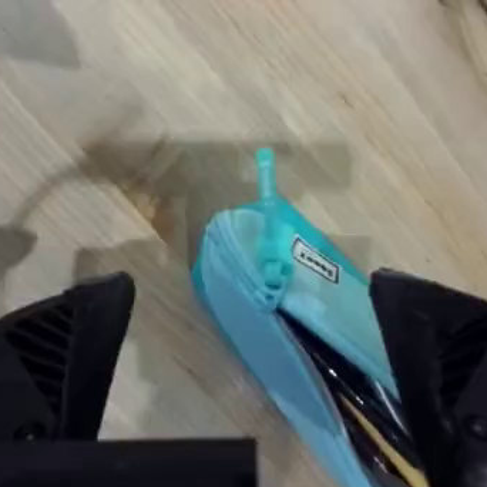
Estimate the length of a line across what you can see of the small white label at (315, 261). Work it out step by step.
Actual size ≈ 3.2 cm
Opposite edges: (292, 245), (338, 278)
Size in pixels = √((338 - 292)² + (278 - 245)²) = 57 px
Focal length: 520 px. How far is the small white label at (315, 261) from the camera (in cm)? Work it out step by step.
Depth = focal length × actual size / size in pixels = 520 × 3.2 / 57 = 29.2 cm
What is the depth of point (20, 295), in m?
0.313
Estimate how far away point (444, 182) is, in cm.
35.0
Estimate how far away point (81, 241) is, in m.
0.315
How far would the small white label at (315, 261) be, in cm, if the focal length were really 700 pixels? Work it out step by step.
Depth = focal length × actual size / size in pixels = 700 × 3.2 / 57 = 39.3 cm
